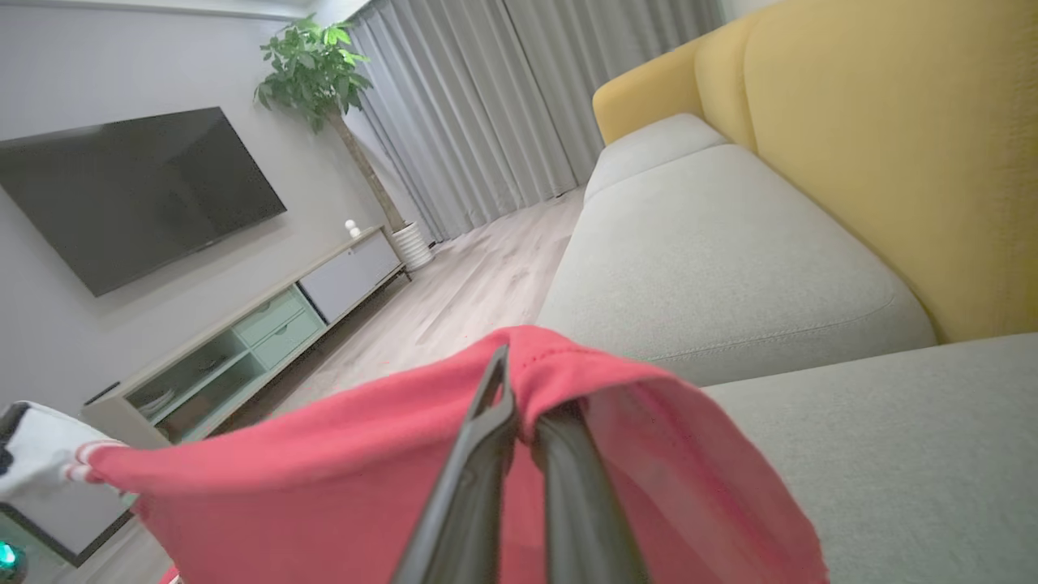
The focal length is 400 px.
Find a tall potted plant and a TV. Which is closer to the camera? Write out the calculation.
Tall potted plant: pixel (315, 83), depth: about 283.3 cm
TV: pixel (135, 189), depth: about 192.5 cm
Comparison: 192.5 < 283.3
Answer: TV
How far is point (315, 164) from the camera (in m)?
3.07
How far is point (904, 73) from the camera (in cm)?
42.2
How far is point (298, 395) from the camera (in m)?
2.11
